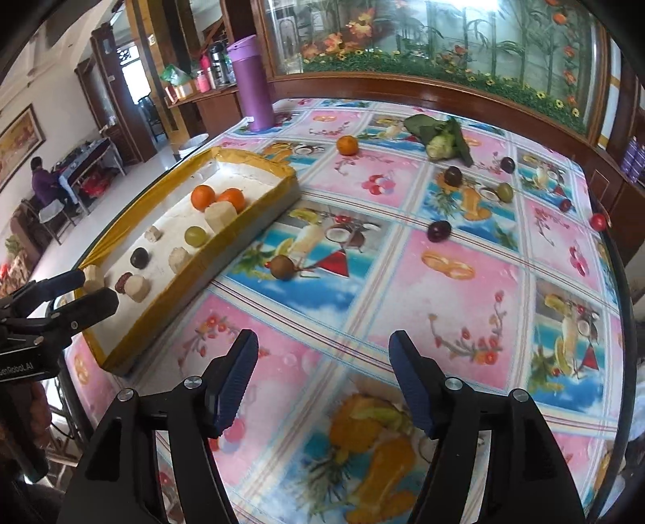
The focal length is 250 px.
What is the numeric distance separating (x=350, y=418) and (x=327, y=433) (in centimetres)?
1.9

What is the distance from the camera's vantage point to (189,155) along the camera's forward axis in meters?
0.428

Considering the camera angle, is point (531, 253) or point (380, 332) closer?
point (380, 332)

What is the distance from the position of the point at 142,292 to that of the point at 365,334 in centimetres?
23.4

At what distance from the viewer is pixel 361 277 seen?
21.2 centimetres

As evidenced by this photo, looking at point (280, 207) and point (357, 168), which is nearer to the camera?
point (280, 207)

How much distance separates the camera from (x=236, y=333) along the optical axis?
192 millimetres

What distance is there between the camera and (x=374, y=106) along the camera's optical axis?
1.431ft

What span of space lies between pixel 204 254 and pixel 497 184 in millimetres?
382

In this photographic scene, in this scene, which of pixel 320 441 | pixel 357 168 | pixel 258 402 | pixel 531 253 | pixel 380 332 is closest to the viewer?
pixel 320 441

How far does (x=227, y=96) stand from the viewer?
3.844 ft

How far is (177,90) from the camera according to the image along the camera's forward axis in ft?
4.312

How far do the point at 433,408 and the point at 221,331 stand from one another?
0.178 metres

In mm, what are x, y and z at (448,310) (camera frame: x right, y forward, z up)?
(104, 181, -34)

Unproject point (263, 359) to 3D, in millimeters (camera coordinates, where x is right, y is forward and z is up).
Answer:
(-43, 177, -69)

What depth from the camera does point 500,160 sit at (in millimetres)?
308

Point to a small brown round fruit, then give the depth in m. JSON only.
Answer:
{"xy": [281, 267], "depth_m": 0.207}

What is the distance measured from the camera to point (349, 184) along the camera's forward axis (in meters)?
0.293
